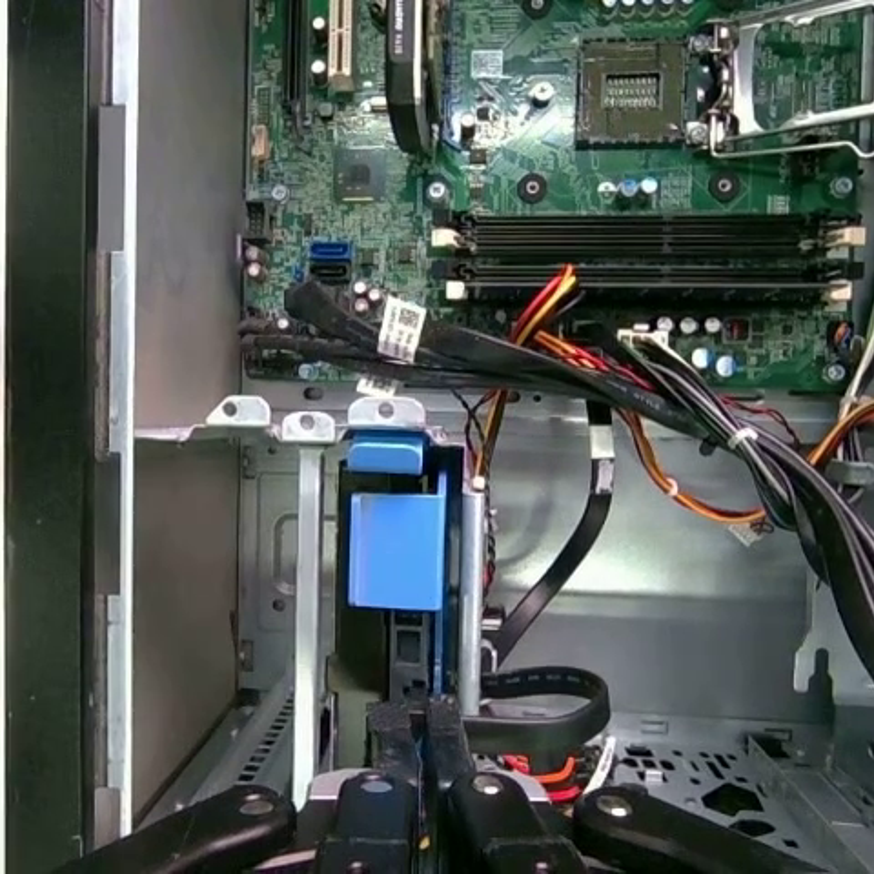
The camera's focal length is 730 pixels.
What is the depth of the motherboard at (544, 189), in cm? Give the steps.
Physical span: about 24.2 cm
Edge pixels: (248, 180), (856, 199)
Span in pixels = sqrt((856 - 248)^2 + (199 - 180)^2) = 608 px
Depth = focal length * physical span / span in pixels = 730 * 24.2 / 608 = 29.1 cm
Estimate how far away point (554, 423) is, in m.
0.308
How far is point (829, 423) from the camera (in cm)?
28.1
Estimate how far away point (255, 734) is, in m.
0.270
